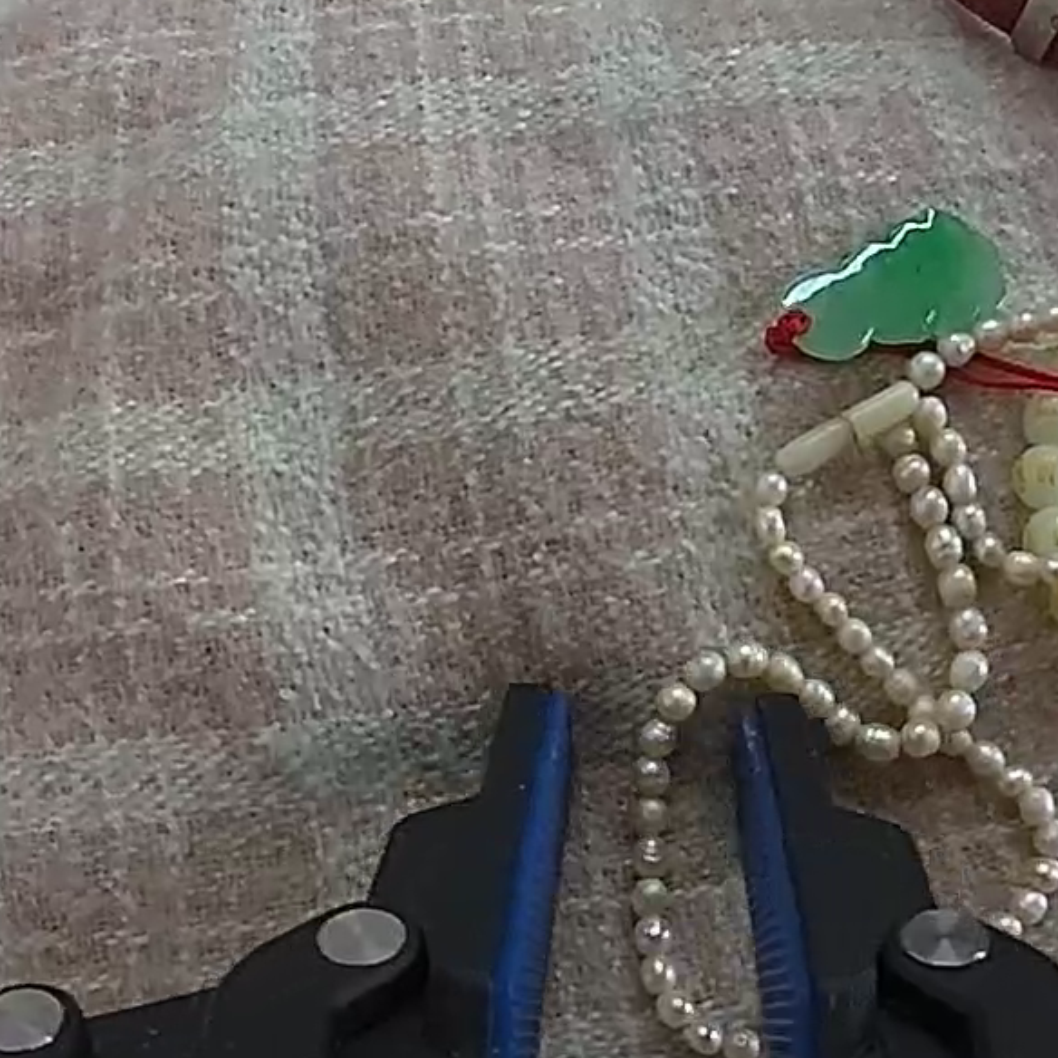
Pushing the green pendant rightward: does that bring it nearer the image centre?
No.
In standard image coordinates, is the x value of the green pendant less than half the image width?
No.
